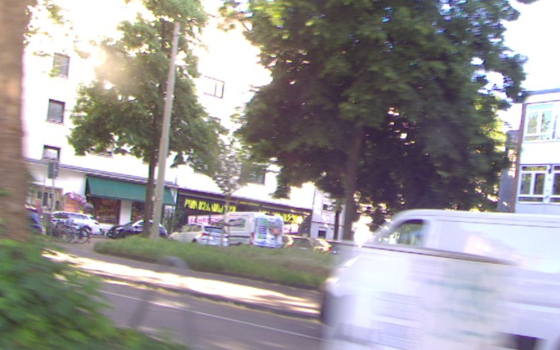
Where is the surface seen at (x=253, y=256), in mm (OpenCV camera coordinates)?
(-953, 2952, 23384)

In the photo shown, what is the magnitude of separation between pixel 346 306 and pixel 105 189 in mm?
43118

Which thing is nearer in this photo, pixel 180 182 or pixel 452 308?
pixel 452 308

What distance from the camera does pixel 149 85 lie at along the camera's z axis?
1171 inches

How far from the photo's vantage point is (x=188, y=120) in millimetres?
31267

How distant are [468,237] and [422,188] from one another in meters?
12.0

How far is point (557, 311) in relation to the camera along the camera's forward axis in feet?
23.1

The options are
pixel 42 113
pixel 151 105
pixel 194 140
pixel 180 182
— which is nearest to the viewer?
pixel 194 140

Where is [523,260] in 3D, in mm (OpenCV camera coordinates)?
(3136, 1033, 7456)

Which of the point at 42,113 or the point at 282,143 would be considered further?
the point at 42,113

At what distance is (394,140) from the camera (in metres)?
18.9

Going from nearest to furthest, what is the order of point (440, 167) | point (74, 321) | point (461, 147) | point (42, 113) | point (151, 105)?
point (74, 321), point (461, 147), point (440, 167), point (151, 105), point (42, 113)

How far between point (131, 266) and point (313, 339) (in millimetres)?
11181

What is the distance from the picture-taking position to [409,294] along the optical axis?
2.44m

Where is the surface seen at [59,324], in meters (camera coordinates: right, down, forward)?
(-1.84, 1.23, 5.42)

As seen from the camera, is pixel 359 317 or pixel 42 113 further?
pixel 42 113

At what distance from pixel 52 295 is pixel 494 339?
365 cm

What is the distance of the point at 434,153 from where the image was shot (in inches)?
763

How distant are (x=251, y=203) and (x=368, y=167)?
3082 centimetres

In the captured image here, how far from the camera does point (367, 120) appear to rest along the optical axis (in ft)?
51.8

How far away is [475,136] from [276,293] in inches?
256

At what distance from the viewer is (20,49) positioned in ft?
20.0

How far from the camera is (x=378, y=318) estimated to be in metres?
2.52
